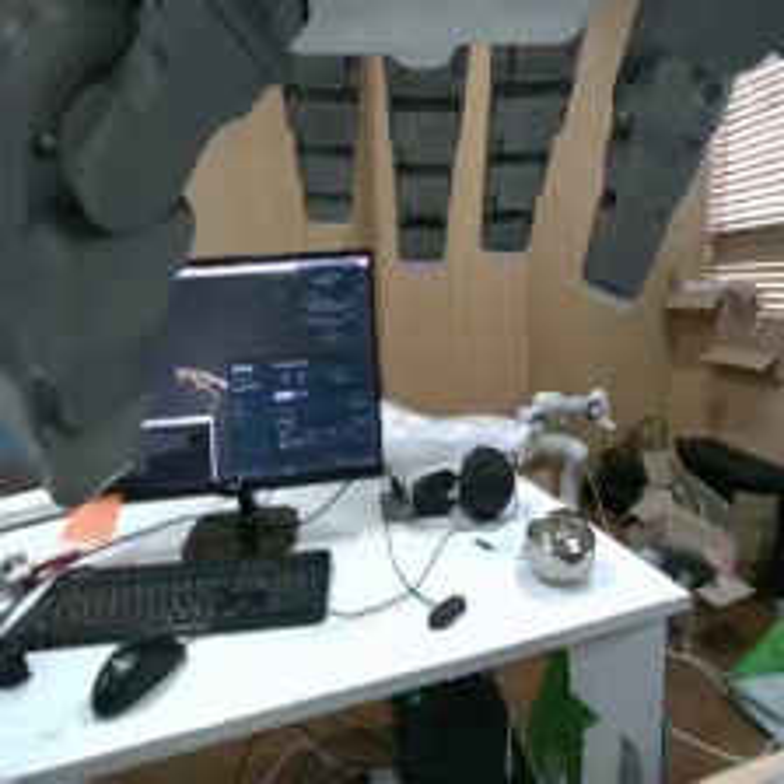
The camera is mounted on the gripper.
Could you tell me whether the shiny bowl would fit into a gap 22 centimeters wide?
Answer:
Yes
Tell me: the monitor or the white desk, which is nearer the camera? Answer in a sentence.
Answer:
The white desk is closest.
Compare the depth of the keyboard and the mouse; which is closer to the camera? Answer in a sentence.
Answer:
I'd say the mouse.
